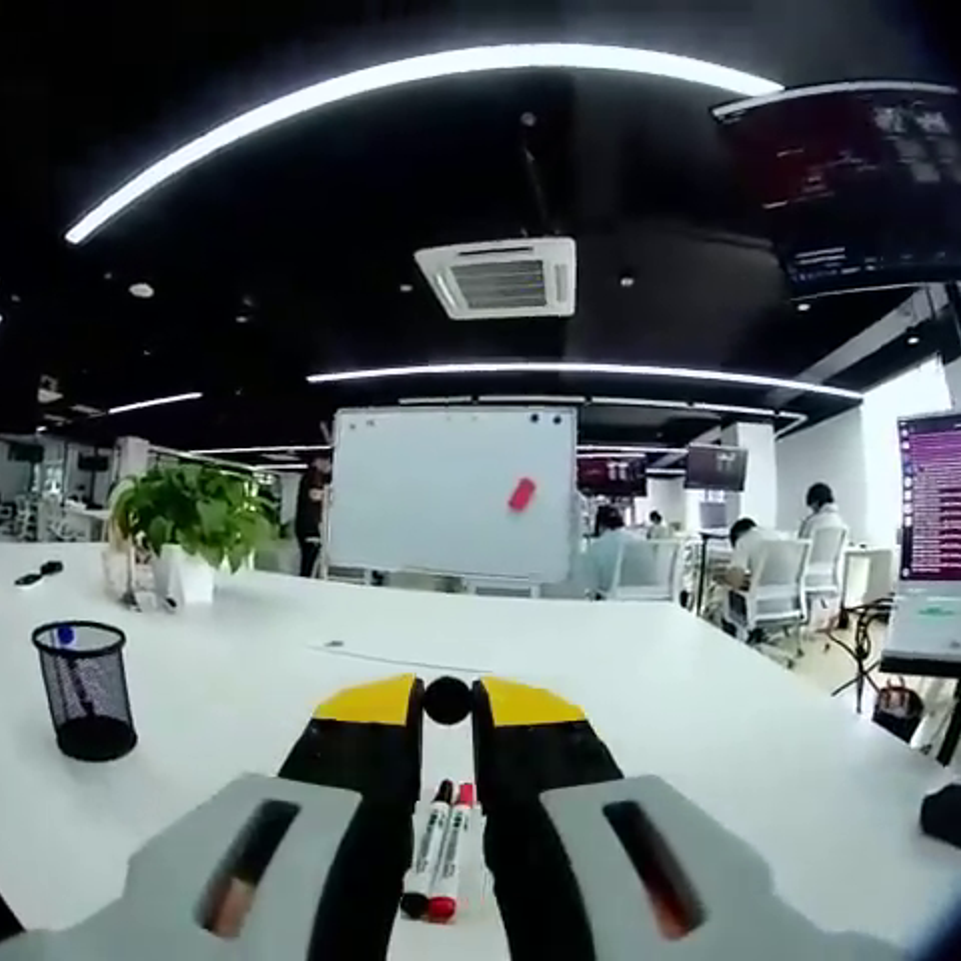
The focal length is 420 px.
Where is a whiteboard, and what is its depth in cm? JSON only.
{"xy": [425, 475], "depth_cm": 151.3}
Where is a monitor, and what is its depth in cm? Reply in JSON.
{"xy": [713, 469], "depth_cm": 283.2}
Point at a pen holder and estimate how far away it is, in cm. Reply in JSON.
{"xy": [91, 661], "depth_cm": 21.5}
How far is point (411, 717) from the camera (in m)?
0.082
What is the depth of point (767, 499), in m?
4.621
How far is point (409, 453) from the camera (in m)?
1.536
